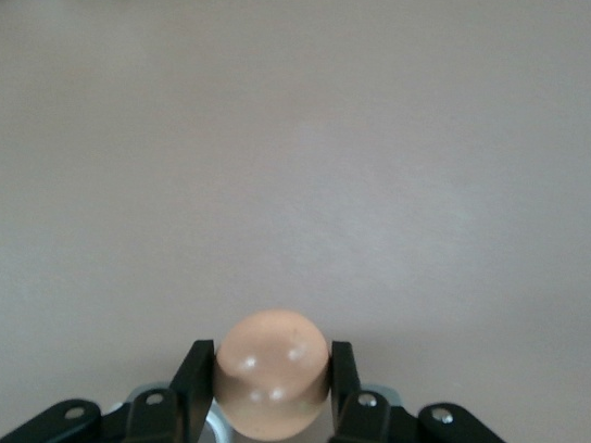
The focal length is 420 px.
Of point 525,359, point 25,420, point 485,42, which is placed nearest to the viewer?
point 525,359

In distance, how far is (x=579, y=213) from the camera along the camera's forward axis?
13.00 inches

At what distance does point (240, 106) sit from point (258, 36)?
0.232 feet

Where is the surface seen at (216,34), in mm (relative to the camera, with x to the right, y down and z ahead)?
(-73, -173, 384)

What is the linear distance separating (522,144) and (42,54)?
0.44 metres

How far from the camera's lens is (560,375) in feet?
1.02

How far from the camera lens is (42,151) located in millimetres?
377

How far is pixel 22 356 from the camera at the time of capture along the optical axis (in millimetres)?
345

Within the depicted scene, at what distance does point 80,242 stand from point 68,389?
11.8cm

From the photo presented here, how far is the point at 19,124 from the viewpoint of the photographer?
1.258ft

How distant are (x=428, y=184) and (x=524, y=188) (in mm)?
77

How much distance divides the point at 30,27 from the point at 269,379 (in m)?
0.43

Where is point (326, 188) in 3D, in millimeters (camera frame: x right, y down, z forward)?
(26, -28, 350)

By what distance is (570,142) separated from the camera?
340mm

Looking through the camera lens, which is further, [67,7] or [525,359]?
[67,7]

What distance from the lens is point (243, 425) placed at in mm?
139

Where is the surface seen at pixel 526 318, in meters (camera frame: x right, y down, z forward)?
(0.178, 0.075, 0.320)

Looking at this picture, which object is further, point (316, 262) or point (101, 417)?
point (316, 262)

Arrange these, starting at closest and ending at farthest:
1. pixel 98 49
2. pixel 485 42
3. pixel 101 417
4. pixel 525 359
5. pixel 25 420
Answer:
pixel 101 417 < pixel 525 359 < pixel 25 420 < pixel 485 42 < pixel 98 49

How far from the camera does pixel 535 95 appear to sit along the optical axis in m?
0.35

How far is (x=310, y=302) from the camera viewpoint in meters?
0.34

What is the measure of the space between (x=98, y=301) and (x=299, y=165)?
201 mm
